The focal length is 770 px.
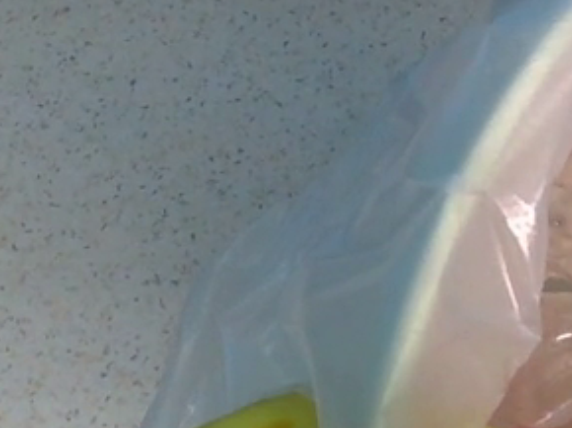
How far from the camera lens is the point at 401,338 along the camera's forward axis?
7.1 centimetres

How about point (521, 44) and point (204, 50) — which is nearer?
point (521, 44)

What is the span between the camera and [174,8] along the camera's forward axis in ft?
1.49

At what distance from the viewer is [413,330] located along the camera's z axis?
71 mm

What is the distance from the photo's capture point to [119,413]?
15.16 inches

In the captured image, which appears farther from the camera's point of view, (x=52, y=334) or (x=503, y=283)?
(x=52, y=334)

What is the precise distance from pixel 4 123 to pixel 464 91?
37.9cm

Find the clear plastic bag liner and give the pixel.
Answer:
(494, 73)

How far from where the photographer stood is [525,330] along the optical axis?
78mm

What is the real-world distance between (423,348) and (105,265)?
0.35 metres

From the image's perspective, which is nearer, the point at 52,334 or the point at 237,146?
the point at 52,334

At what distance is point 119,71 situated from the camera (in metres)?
0.44

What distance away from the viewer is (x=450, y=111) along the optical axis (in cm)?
8.5

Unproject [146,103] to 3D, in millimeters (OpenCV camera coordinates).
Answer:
(-78, -62, 434)

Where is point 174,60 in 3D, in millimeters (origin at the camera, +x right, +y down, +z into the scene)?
(-64, -89, 444)

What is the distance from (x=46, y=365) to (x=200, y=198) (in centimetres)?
11.3

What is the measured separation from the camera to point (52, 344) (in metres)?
0.39
